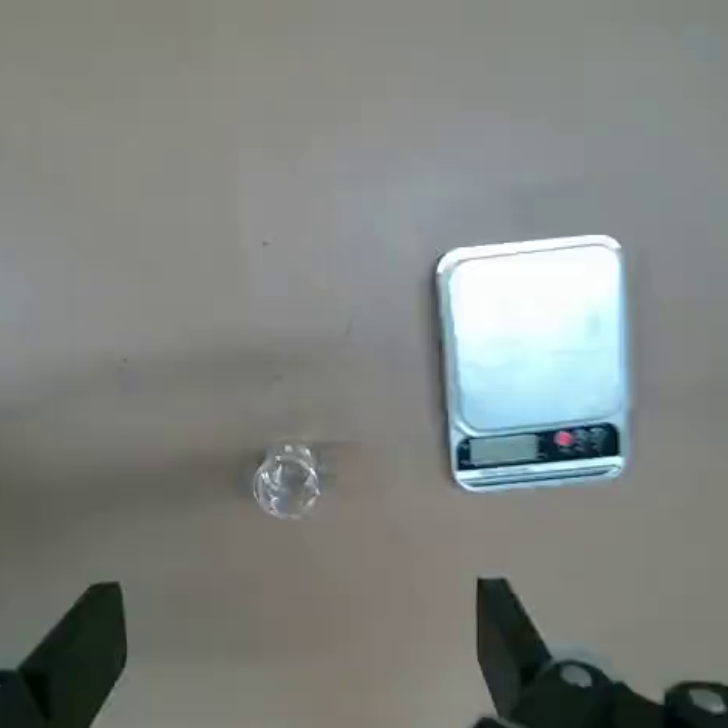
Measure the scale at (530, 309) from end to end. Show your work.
Physical size ≈ 20.6 cm
Edges: (528, 242), (545, 484)
Size in pixels = √((545 - 528)² + (484 - 242)²) = 243 px
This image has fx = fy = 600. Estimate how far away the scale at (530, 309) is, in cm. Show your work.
Distance from the camera = focal length × physical size / size in pixels = 600 × 20.6 / 243 = 50.9 cm
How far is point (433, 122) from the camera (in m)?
0.480
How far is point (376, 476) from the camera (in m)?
0.526
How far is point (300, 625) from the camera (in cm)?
54.8
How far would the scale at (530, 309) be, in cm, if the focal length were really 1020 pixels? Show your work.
Distance from the camera = focal length × physical size / size in pixels = 1020 × 20.6 / 243 = 86.5 cm
